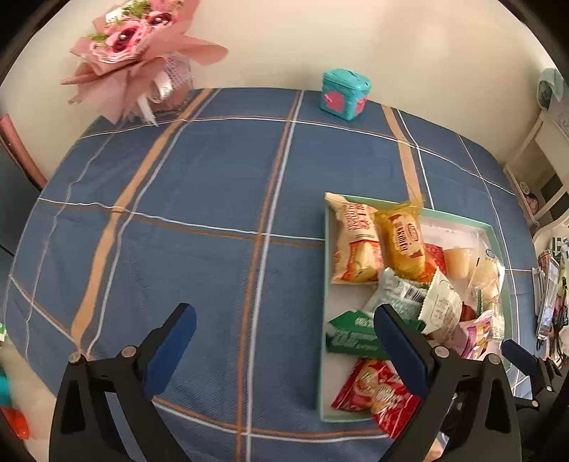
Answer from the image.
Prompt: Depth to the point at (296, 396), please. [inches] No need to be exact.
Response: 7 in.

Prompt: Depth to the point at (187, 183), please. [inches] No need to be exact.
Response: 11 in.

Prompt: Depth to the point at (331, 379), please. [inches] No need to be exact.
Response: 7 in.

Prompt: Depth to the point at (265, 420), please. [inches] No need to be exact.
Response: 6 in.

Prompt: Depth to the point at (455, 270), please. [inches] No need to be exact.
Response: 8 in.

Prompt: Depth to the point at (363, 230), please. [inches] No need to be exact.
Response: 8 in.

